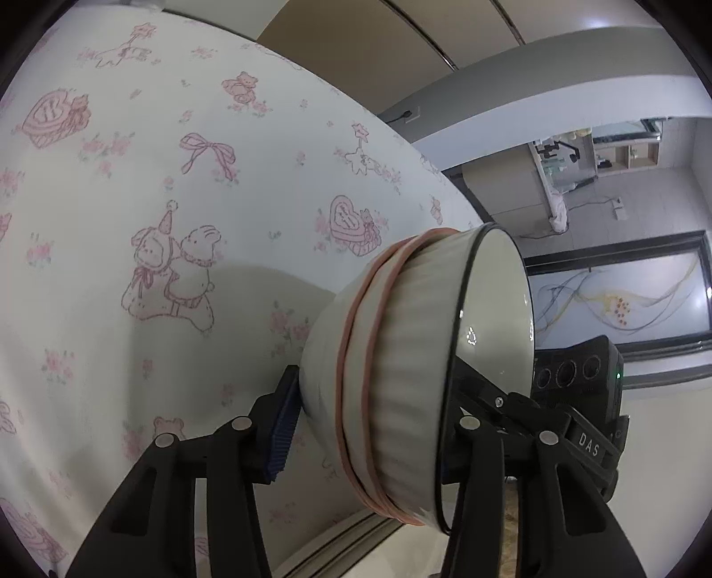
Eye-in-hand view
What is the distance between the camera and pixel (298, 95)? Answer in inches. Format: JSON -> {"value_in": 5.7}
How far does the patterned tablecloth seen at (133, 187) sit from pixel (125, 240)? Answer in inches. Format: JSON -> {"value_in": 0.9}
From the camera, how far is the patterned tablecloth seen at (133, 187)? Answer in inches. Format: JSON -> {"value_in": 3.1}
